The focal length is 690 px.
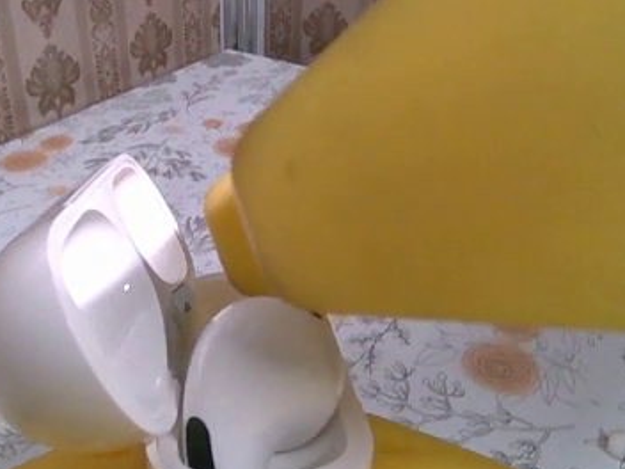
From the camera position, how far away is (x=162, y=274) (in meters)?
0.085

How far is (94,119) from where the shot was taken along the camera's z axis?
633 millimetres

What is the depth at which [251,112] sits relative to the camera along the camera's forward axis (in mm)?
663

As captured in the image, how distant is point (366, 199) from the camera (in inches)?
1.93

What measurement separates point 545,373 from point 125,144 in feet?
1.265

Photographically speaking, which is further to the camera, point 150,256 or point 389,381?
point 389,381

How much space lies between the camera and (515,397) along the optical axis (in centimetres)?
36.6

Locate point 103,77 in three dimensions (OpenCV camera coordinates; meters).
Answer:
(-0.223, -0.168, 0.714)

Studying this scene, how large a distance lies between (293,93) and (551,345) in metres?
0.380

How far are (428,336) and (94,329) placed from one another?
360 millimetres

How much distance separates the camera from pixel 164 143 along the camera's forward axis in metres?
0.598

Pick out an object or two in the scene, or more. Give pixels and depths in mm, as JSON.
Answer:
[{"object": "lid", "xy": [84, 302], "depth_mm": 56}]

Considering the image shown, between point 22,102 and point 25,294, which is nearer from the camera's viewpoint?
point 25,294

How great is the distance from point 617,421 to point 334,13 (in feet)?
1.908

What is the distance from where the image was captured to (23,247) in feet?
0.184

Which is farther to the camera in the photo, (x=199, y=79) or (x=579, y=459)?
(x=199, y=79)

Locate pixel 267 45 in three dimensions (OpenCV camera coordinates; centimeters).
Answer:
(-5.9, -24.2, 87.4)

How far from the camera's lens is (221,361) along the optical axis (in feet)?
0.209
